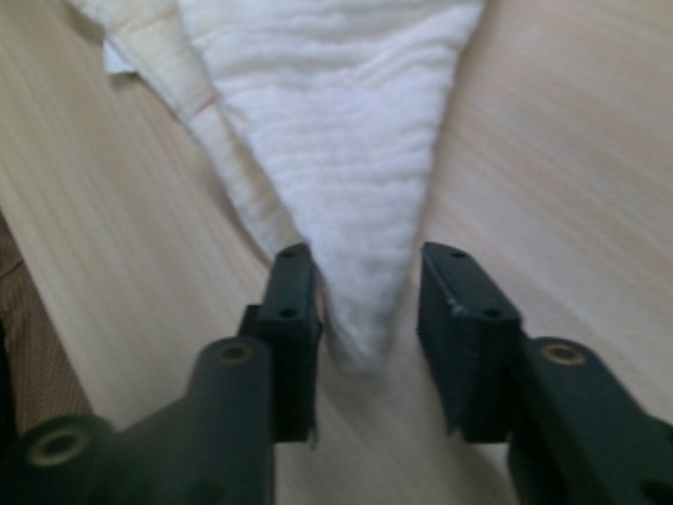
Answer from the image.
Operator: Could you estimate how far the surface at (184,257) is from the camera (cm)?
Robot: 13.6
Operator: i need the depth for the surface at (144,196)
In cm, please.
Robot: 14.9
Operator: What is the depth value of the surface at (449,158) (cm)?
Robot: 13.6
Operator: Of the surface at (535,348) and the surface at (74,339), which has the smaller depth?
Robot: surface at (535,348)
